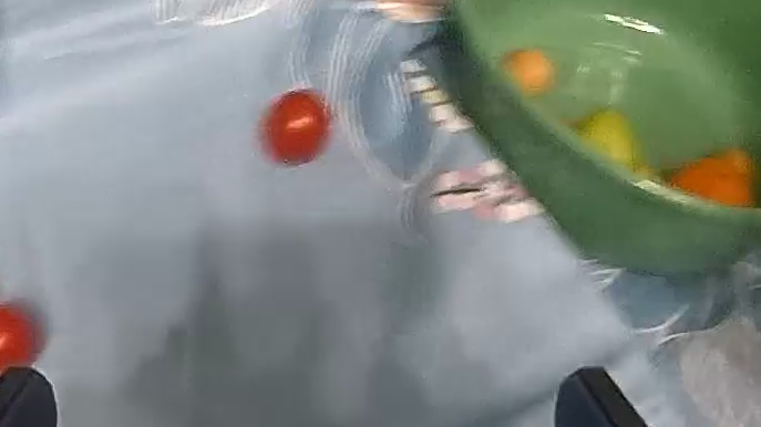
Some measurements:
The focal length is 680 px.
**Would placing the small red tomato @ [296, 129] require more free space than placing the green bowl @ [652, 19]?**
No

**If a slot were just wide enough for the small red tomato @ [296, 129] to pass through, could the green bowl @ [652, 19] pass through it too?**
No

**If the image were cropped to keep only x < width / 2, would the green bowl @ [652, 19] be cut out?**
Yes

